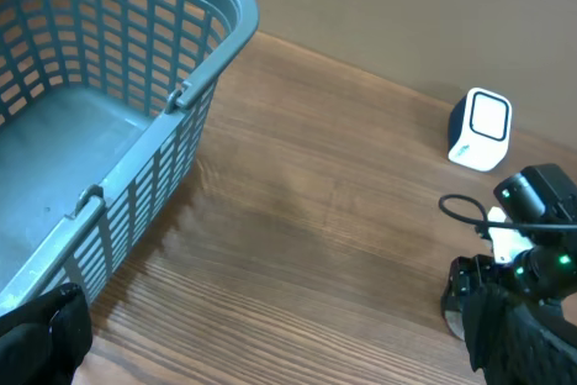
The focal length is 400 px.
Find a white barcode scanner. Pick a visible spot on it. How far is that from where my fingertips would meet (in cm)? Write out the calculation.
Where the fingertips would meet: pixel (280, 305), depth ≈ 9.5 cm
White barcode scanner: pixel (481, 117), depth ≈ 70.1 cm
Forward = object depth - fingertip depth = 70.1 - 9.5 = 60.6 cm
Right of the fingertips ≈ 34.8 cm
Down from the fingertips ≈ -11.4 cm
Straight-line distance = sqrt(forward^2 + right^2 + down^2) = sqrt(60.6^2 + 34.8^2 + (-11.4)^2) = 70.8 cm
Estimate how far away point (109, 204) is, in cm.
24.1
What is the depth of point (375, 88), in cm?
78.8
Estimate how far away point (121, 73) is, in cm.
58.1
